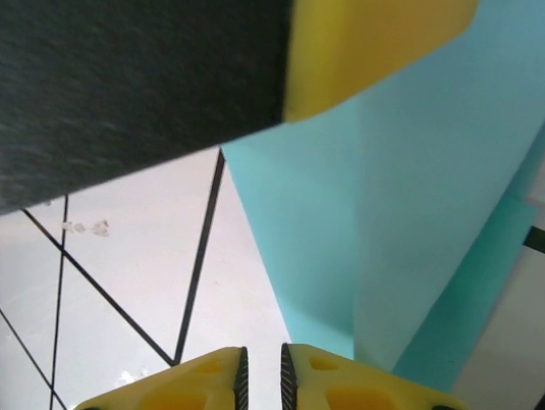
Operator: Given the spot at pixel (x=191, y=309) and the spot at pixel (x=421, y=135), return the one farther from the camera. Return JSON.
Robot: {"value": "spot at pixel (x=191, y=309)"}
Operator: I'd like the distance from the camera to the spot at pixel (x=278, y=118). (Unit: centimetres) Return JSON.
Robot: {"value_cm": 4.2}
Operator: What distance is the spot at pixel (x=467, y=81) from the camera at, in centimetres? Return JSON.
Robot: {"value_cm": 8.2}
